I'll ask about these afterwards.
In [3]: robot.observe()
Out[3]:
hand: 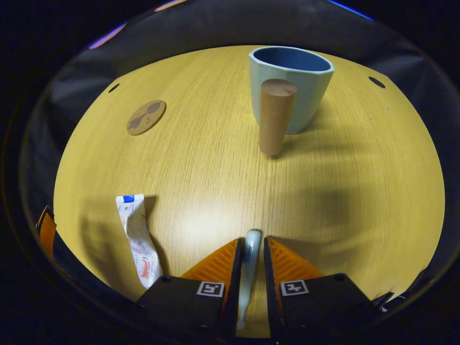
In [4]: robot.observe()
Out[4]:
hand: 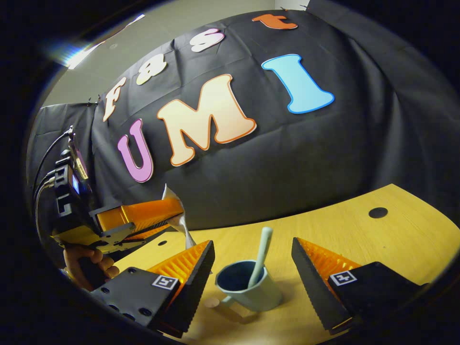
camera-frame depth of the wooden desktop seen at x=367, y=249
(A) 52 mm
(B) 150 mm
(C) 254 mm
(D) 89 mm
B
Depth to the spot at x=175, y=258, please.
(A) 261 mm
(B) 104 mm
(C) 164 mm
B
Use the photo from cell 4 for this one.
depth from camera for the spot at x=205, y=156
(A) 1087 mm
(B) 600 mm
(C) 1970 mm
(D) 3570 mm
B
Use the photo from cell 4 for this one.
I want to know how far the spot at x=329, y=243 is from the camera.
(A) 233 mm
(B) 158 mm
A
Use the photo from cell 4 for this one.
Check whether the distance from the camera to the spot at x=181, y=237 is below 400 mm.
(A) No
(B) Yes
A
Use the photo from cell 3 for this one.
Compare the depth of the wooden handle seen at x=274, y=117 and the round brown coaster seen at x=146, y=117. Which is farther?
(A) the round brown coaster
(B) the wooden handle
A
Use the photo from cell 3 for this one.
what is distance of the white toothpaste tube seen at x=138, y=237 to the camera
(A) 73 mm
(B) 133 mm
B
